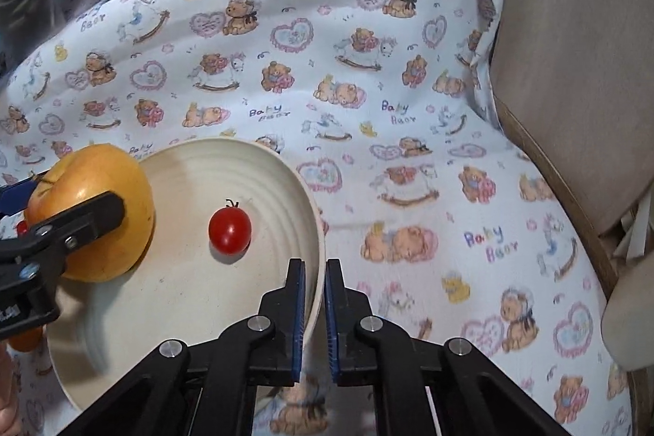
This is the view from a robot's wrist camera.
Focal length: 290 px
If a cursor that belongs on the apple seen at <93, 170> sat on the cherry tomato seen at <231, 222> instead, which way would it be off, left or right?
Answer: Right
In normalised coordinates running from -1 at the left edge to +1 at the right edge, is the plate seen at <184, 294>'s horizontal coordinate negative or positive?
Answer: Negative
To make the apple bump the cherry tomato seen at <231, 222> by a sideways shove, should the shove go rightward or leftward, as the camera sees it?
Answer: Rightward
